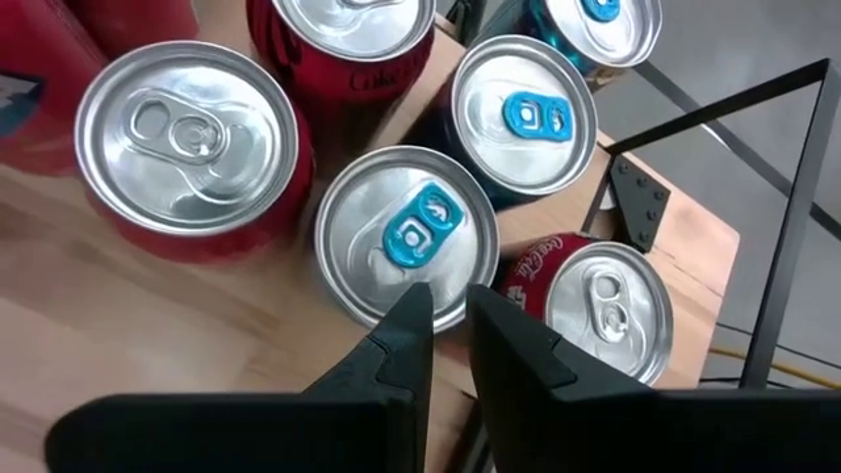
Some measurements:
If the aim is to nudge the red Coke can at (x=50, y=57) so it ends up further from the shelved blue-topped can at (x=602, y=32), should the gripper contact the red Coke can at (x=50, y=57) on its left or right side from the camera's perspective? Right
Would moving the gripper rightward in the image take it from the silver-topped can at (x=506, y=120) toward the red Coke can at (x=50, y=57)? No
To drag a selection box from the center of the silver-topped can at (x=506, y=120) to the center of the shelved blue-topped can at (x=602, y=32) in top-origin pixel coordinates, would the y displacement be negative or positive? Negative
